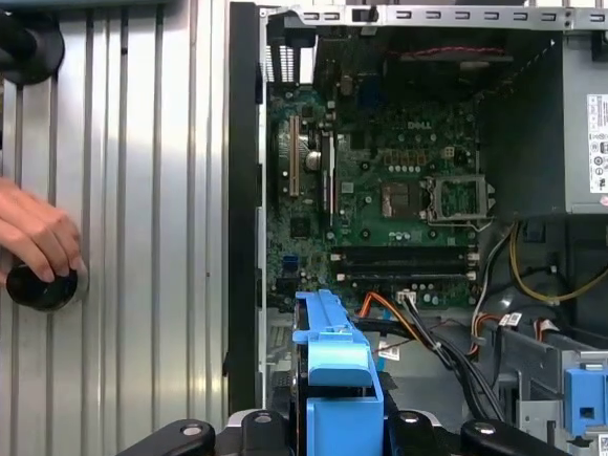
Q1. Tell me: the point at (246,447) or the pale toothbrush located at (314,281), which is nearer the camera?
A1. The camera can't see the pale toothbrush from here.

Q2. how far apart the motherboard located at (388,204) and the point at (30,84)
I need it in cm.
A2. 43.2 cm

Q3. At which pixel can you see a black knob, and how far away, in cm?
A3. (41,287), 41.5 cm

